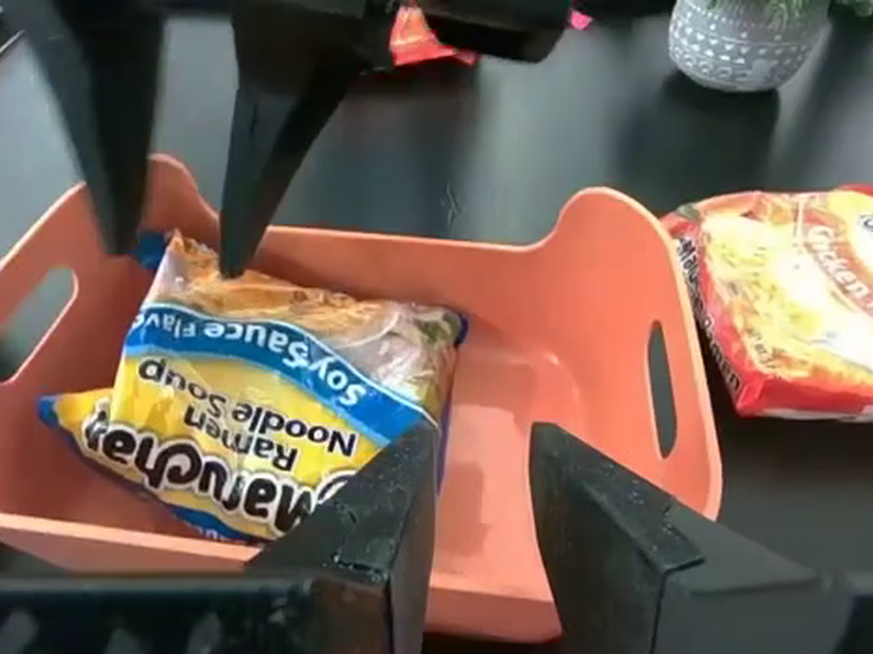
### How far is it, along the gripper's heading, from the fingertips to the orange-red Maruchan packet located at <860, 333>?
114 mm

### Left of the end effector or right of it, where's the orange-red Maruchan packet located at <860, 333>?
Right

